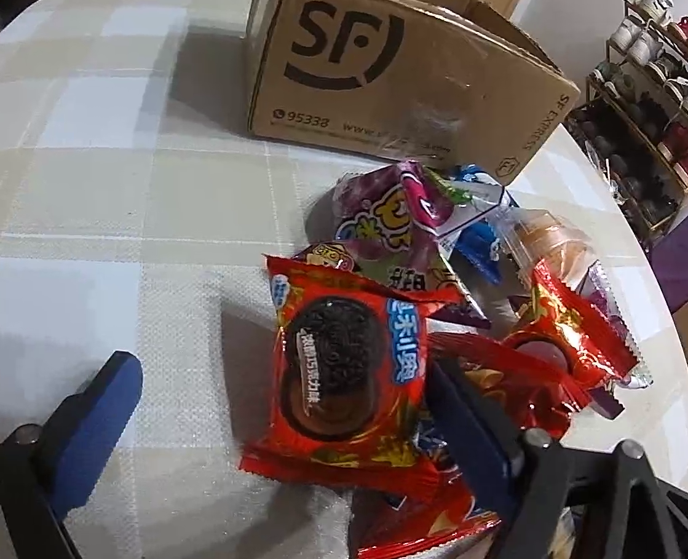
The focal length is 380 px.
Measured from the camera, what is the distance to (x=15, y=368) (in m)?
0.114

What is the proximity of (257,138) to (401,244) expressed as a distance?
0.131 metres

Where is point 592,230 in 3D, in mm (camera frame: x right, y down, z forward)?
(289, -49, 362)

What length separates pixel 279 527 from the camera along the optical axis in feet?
0.422

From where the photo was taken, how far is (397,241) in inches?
7.05

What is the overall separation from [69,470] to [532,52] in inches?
15.51

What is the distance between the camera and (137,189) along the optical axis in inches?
7.22

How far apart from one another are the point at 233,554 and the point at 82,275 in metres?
0.143

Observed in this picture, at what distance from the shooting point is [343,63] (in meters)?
0.197

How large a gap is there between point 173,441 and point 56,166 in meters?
0.172

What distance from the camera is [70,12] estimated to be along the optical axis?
0.262 metres

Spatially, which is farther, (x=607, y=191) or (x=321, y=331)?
(x=607, y=191)

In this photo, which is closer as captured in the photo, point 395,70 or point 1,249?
point 1,249

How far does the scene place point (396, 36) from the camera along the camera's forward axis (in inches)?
7.25

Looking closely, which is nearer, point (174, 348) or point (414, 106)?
point (174, 348)

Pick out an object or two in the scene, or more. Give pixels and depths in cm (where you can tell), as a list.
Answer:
- shoe rack [674,82]
- open SF cardboard box [391,69]: 20.4 cm
- red cookie packet [342,377]: 12.4 cm

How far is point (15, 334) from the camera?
0.120 meters

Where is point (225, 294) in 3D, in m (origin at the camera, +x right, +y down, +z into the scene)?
(-0.056, 0.008, 0.173)
